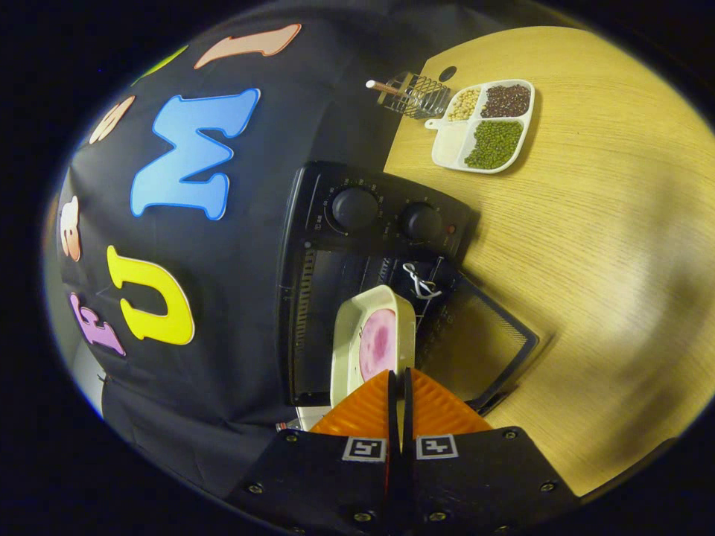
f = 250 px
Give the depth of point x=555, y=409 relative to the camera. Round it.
11 cm
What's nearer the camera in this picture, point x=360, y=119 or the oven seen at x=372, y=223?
The oven seen at x=372, y=223
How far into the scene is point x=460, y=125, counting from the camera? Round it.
23 cm
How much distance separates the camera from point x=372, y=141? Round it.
45 cm
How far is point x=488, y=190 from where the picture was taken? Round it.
22 cm
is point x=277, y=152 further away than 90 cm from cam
No
